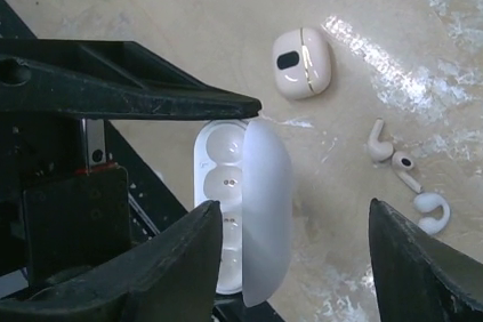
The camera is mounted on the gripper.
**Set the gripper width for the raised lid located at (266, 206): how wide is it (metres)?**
0.018 metres.

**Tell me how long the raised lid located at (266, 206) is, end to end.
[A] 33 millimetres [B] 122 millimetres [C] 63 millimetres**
C

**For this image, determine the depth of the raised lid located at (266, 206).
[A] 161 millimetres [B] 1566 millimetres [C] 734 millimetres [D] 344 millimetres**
A

